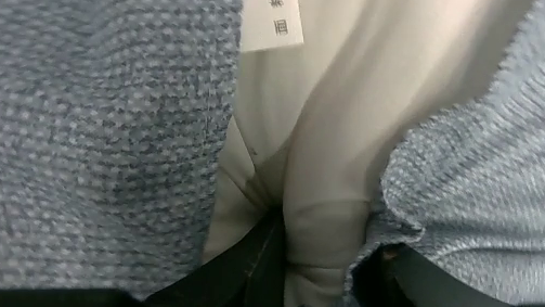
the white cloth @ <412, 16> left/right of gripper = right
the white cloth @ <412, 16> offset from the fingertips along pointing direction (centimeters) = 2.8
